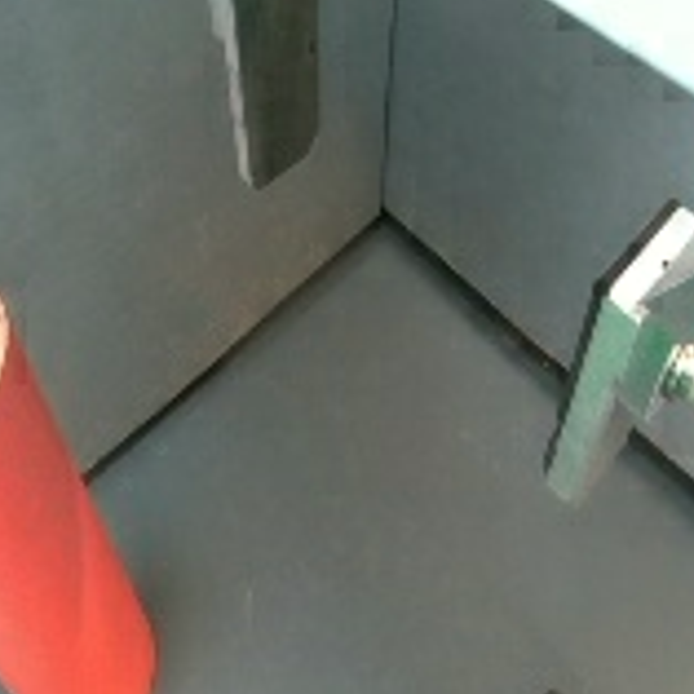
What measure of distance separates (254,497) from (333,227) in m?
0.132

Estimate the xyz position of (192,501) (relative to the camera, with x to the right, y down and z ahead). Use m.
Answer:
(-0.074, 0.056, 0.330)

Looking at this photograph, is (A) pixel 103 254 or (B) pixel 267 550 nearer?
(B) pixel 267 550

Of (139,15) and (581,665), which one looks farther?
(139,15)

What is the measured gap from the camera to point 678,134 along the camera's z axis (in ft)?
1.070

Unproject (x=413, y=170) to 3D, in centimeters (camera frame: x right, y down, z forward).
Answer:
(3.9, -7.6, 40.9)

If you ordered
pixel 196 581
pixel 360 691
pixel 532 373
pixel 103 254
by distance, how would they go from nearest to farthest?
pixel 360 691 < pixel 196 581 < pixel 103 254 < pixel 532 373

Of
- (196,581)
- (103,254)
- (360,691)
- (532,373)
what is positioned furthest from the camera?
(532,373)

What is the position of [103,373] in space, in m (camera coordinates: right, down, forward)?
(-0.117, 0.010, 0.336)

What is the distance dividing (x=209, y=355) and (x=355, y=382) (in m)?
0.076

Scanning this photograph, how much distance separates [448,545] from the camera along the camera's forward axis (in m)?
0.313

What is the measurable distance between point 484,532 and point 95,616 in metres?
0.171

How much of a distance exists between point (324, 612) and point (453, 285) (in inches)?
6.50

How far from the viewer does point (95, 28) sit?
337 mm

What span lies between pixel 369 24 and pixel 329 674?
0.904 feet

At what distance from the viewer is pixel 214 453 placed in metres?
0.343

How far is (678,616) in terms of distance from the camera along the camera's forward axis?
0.291 m

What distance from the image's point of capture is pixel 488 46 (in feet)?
1.265

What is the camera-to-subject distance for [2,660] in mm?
208

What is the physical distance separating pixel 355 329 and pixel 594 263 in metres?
0.126

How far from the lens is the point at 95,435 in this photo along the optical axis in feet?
1.093

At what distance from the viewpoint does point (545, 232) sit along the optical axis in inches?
14.18
